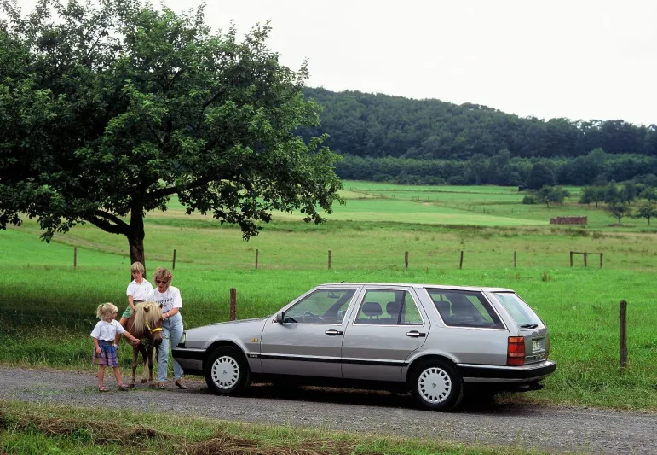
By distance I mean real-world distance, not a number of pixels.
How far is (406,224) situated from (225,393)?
209 feet

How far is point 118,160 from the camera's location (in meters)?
20.0

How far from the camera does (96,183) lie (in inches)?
835

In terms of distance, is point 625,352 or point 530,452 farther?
point 625,352

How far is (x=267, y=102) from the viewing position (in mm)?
23109

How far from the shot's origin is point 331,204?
23938 mm

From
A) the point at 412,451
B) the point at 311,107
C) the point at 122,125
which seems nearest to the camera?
the point at 412,451

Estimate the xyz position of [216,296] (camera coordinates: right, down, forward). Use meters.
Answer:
(-3.59, 2.22, 27.20)

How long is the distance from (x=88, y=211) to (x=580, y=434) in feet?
45.7

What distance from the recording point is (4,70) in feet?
69.4

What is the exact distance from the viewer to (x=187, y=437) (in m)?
8.76

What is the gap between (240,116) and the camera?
20.9 meters

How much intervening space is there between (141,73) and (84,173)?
2936 millimetres

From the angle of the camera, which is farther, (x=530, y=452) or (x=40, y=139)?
(x=40, y=139)

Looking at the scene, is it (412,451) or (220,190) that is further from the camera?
(220,190)

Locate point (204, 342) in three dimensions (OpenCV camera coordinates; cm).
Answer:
(-182, 170, 1250)

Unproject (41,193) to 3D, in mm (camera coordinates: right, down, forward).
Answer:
(-6498, -771, 19156)

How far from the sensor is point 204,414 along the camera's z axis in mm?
10484

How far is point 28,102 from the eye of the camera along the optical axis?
65.3ft

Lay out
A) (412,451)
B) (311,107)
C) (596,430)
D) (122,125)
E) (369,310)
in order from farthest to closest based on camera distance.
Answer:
(311,107)
(122,125)
(369,310)
(596,430)
(412,451)

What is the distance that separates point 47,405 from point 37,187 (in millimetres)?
10662

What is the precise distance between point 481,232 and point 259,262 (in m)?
24.6

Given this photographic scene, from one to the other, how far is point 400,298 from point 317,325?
1255mm
